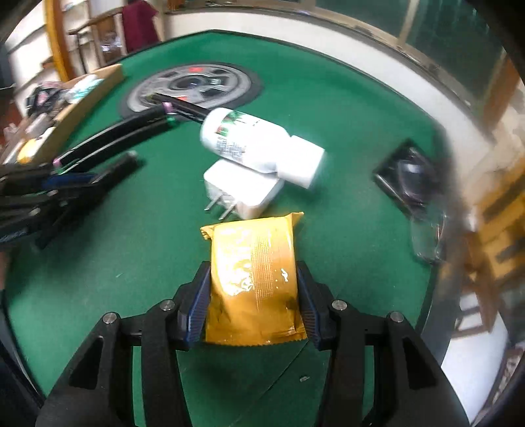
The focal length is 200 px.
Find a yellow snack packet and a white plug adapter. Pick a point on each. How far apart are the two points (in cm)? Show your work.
Yellow snack packet: pixel (254, 306), depth ≈ 9.8 cm
White plug adapter: pixel (245, 191), depth ≈ 13.3 cm
Difference in the image plane ≈ 6.3 cm
Depth difference = 13.3 − 9.8 = 3.5 cm
Straight-line distance = √(difference in the image plane² + depth difference²) = √(6.3² + 3.5²) = 7.2 cm
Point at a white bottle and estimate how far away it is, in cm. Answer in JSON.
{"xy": [256, 143], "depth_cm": 11.9}
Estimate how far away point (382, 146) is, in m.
0.22
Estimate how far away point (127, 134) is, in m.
0.17
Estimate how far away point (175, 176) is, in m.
0.16
